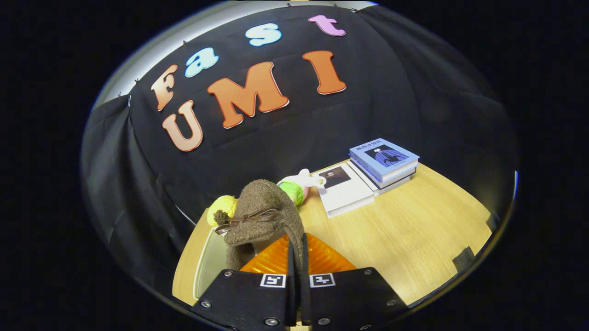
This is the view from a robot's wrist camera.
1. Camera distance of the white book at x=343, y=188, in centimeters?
The camera is 49.5 cm from the white book at x=343, y=188.
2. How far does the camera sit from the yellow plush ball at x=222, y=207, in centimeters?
The depth is 56.8 cm.
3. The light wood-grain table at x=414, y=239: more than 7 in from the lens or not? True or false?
true
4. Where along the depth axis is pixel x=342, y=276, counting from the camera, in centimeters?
Around 6.1 cm.
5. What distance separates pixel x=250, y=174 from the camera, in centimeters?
The depth is 80.5 cm.
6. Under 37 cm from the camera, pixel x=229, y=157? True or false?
false
